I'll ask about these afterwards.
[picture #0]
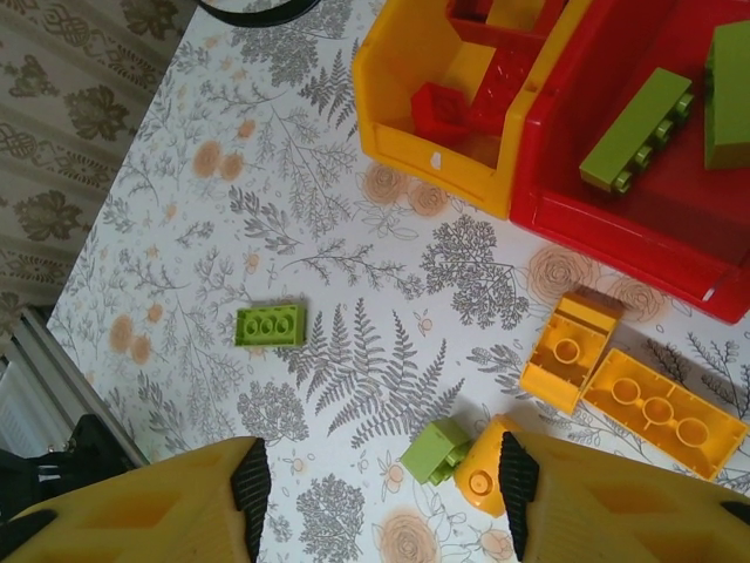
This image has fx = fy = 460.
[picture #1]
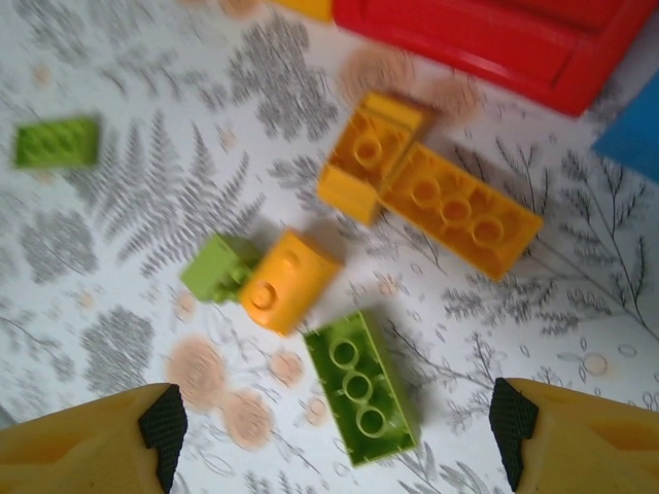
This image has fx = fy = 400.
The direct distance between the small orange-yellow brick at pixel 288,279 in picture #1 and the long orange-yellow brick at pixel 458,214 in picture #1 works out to 8.2 cm.
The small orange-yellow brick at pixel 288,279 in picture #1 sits 18.8 cm from the camera.
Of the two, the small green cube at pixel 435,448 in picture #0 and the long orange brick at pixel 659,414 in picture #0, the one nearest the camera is the long orange brick.
